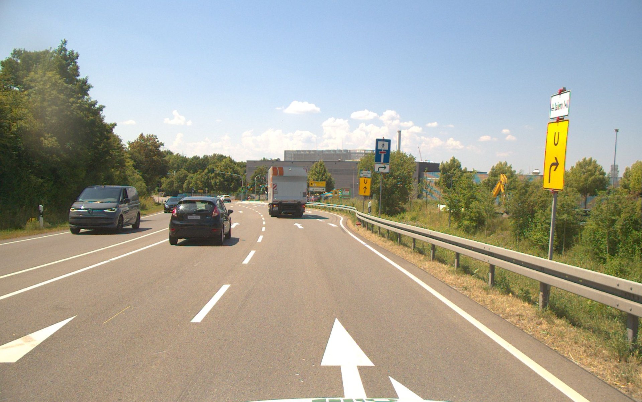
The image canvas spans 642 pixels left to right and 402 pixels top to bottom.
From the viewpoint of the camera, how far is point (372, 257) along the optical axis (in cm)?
1399

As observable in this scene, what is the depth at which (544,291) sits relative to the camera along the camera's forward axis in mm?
8848

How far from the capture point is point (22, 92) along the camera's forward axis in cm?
3537

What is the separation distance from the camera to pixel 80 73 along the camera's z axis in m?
33.2

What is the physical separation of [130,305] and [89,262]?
17.9 feet

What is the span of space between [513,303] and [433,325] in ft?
6.82

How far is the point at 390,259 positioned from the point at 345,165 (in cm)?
1518

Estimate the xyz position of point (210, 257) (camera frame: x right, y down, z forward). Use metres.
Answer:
(-2.91, 1.43, 13.62)

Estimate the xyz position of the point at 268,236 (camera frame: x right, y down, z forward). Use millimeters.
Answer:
(-2270, 1430, 21234)

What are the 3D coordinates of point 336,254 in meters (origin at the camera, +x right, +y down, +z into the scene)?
(0.27, 1.45, 14.46)

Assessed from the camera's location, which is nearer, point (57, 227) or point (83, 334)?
point (83, 334)

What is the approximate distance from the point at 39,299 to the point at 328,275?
497 cm

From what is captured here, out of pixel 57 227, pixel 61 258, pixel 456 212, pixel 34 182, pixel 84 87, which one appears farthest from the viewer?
pixel 456 212

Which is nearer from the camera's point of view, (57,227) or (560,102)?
(560,102)

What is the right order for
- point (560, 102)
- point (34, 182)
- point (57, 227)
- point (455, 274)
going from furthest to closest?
point (34, 182) > point (57, 227) > point (455, 274) > point (560, 102)

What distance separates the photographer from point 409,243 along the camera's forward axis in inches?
685

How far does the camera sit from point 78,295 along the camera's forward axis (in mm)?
8230

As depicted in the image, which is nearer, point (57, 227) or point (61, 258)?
point (61, 258)

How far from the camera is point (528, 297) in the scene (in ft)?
26.7

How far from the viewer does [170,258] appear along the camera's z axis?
1334cm

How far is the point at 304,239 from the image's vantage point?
1935 centimetres

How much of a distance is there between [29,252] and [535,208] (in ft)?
92.5

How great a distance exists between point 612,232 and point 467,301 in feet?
67.2
